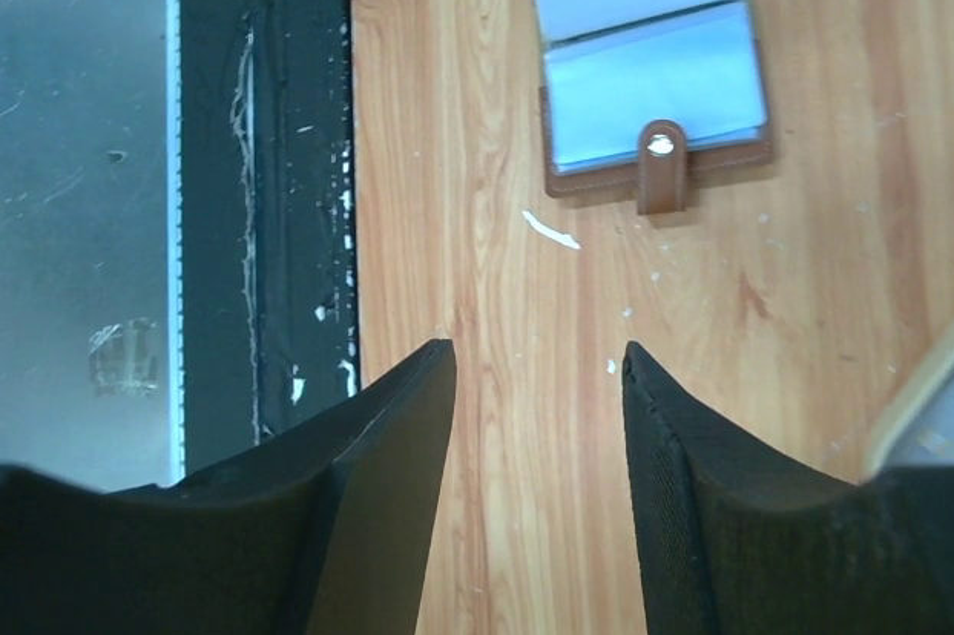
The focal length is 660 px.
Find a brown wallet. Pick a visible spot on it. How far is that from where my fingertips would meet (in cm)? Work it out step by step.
Where the fingertips would meet: pixel (532, 357), depth ≈ 14.9 cm
Brown wallet: pixel (661, 174), depth ≈ 27.9 cm
Ahead = object depth - fingertip depth = 27.9 - 14.9 = 13.0 cm
Right of the fingertips ≈ 5.0 cm
Down from the fingertips ≈ -6.0 cm
Distance = √(ahead² + right² + down²) = √(13.0² + 5.0² + (-6.0)²) = 15.2 cm
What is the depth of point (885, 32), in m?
0.281
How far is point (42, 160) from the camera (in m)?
0.435
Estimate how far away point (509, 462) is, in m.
0.324
